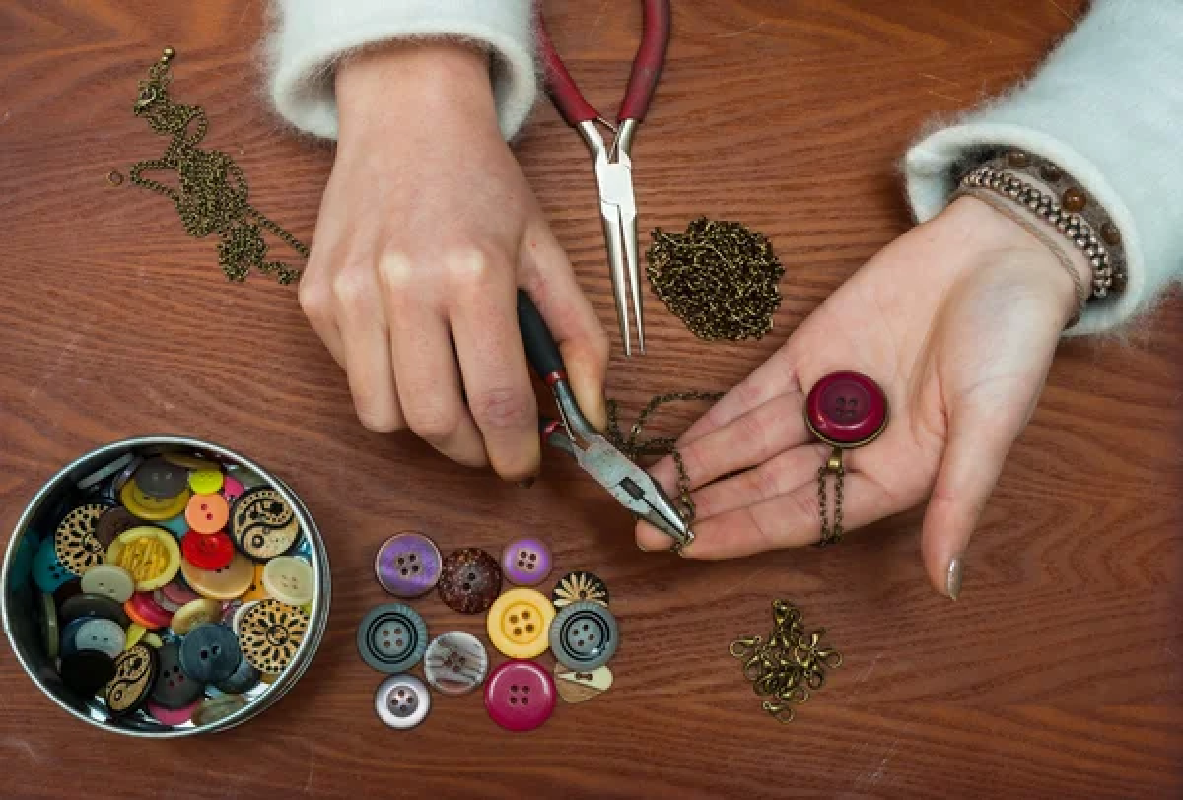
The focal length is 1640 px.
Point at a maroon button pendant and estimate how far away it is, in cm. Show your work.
Pixel: (846, 410)
Edge pixels: (805, 408), (886, 410)
Apparent size = sqrt((886 - 805)^2 + (410 - 408)^2) = 81 px
Real size: about 3.0 cm
Depth = focal length * real size / apparent size = 1640 * 3.0 / 81 = 60.7 cm
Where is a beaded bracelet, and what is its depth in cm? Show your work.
Pixel: (1059, 211)
Edge pixels: (994, 158), (1124, 268)
Apparent size = sqrt((1124 - 994)^2 + (268 - 158)^2) = 170 px
Real size: about 6.4 cm
Depth = focal length * real size / apparent size = 1640 * 6.4 / 170 = 61.7 cm
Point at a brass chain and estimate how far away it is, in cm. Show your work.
Pixel: (206, 184)
Edge pixels: (140, 81), (280, 282)
Apparent size = sqrt((280 - 140)^2 + (282 - 81)^2) = 245 px
Real size: about 9.9 cm
Depth = focal length * real size / apparent size = 1640 * 9.9 / 245 = 66.3 cm
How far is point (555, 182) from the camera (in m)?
0.66
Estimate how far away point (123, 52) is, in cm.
68.0
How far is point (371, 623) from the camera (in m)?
0.62
